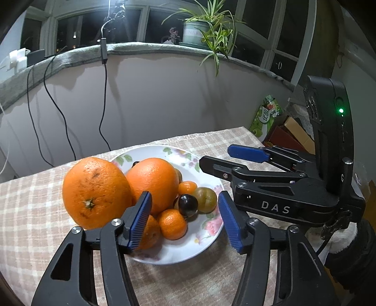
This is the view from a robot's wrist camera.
Which sits further from the lens, the dark plum located at (x=187, y=204) or the green packet located at (x=265, y=115)? Format: JSON Answer: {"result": "green packet"}
In this picture, how far from the camera is the green-brown fruit located at (x=205, y=199) in mm? Format: JSON Answer: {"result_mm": 166}
Please report the distance between the lens and the white flowered plate located at (x=207, y=245). Measure in mm. Format: JSON Answer: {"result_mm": 134}
Quick one: depth of the small kumquat located at (x=187, y=187) in mm? Format: JSON Answer: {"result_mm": 186}
What's the camera depth reading for the point at (x=180, y=37) in mm? Format: JSON Answer: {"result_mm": 808}
